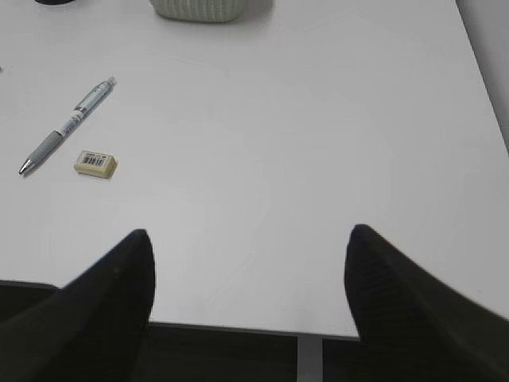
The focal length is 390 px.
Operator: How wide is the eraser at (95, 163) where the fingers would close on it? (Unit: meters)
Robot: roughly 0.023 meters
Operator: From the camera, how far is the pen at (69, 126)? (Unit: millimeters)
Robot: roughly 411 millimeters
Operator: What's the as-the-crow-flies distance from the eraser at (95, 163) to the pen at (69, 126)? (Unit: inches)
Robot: roughly 2.5 inches
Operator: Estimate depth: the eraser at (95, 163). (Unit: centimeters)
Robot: roughly 38.1 centimeters
